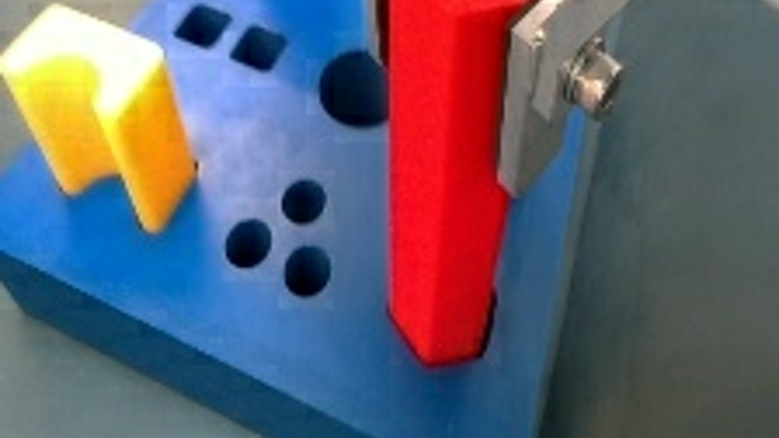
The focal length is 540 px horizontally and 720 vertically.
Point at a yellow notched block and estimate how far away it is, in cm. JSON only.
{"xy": [99, 99], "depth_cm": 18.1}
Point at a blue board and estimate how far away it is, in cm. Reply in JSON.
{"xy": [266, 307], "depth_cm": 20.5}
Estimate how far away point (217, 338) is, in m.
0.20
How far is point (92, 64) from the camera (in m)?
0.19
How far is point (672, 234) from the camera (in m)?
0.24
